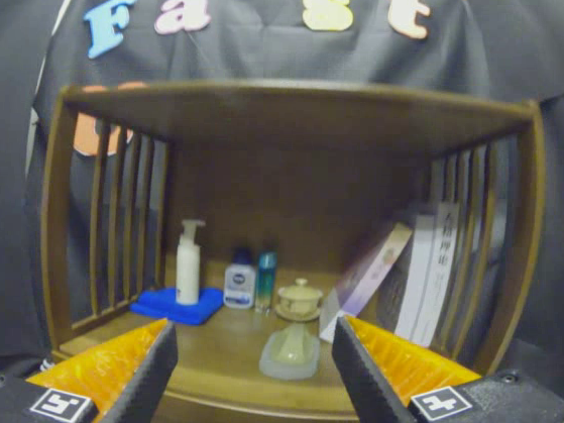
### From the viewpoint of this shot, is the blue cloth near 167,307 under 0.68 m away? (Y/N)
Y.

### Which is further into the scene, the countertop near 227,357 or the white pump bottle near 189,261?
white pump bottle

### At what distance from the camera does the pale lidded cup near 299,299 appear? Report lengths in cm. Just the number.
55.8

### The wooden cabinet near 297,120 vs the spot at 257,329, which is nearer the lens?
wooden cabinet near 297,120

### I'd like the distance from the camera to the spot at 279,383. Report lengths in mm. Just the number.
362

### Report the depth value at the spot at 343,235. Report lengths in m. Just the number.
0.627

